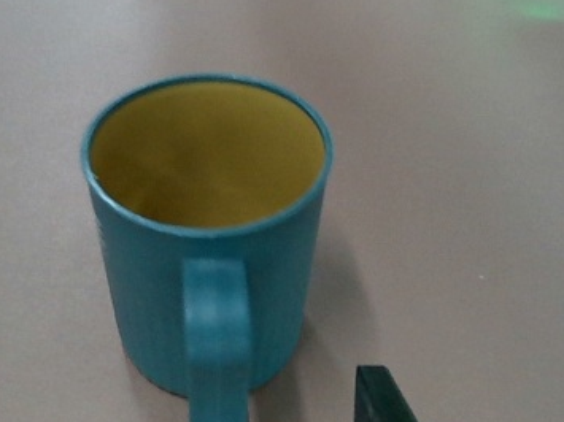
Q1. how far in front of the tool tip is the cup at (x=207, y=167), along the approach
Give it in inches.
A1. 3.7 in more.

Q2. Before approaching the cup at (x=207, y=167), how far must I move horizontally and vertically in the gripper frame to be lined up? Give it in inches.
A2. Go 0.3 in to the right and 1.7 in up.

